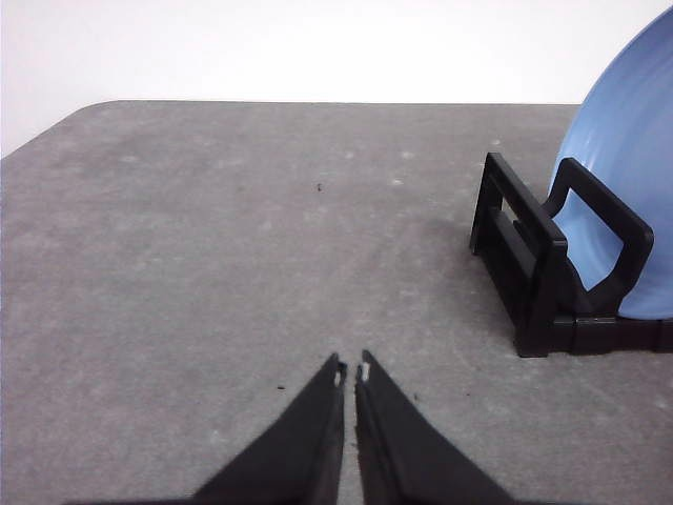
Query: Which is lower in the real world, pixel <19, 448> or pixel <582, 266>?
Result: pixel <19, 448>
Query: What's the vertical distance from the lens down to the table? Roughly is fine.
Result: 21 centimeters
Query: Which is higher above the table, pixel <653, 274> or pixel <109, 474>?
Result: pixel <653, 274>
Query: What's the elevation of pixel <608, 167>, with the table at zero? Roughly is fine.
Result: 6 centimeters
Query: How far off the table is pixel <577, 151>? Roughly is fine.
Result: 7 centimeters
